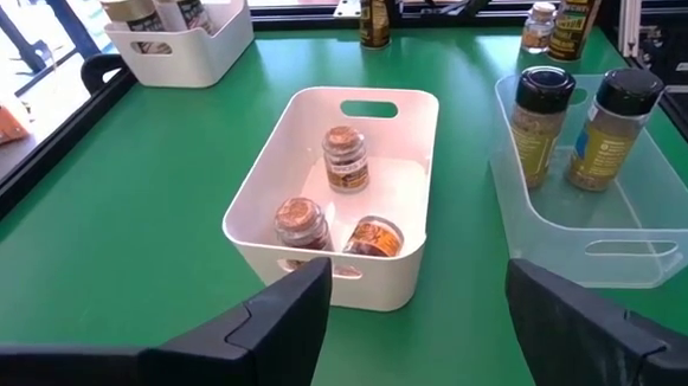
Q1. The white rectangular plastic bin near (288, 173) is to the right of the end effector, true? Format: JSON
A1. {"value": false}

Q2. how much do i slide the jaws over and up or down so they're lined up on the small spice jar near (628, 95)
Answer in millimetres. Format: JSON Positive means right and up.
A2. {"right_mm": 184, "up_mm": 40}

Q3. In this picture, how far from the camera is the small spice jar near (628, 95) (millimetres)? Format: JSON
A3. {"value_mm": 298}

